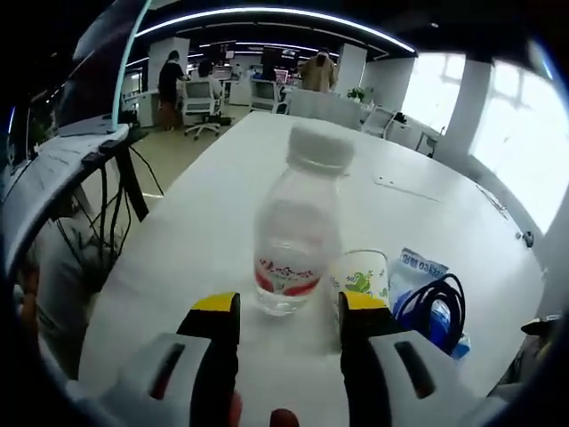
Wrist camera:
How far from the spot at pixel (305,362) is the thin white strip at (404,189) in cm?
Answer:
48.5
Depth-wise, which is further back, the spot at pixel (382,256) or the white table at (221,231)?
Answer:
white table at (221,231)
Between the printed paper cup at (360,277) and the thin white strip at (404,189), what's closest to the camera?
Answer:
printed paper cup
How much depth separates the spot at pixel (143,221) from the spot at pixel (176,206) in cm?
Answer:
3.8
